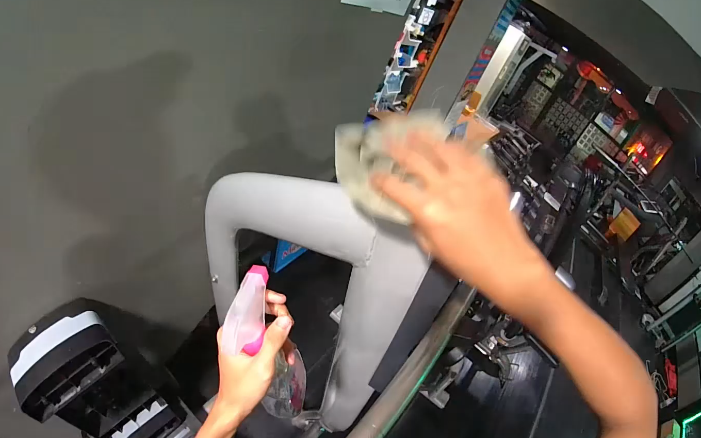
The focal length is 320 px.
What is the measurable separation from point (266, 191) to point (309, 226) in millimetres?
107

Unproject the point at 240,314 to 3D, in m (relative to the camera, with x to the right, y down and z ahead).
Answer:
(-0.092, 0.078, 0.245)

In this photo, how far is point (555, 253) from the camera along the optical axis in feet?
3.721

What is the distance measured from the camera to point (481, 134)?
2.201 metres

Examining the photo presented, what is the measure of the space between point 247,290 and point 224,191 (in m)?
0.397

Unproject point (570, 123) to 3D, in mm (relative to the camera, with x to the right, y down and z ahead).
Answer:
(4801, -2297, 5549)

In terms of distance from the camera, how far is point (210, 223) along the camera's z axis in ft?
2.257

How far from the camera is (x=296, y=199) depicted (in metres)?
0.459

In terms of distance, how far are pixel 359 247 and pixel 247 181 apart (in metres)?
0.269

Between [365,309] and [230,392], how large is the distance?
25.0 cm

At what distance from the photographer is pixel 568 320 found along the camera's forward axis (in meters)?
0.205

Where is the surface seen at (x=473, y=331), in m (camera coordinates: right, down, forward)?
(0.167, 0.148, 0.385)

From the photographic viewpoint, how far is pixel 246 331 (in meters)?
0.248

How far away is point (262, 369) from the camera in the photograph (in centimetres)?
25.1

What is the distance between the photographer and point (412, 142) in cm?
25.3

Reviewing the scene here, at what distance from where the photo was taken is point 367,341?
483 millimetres
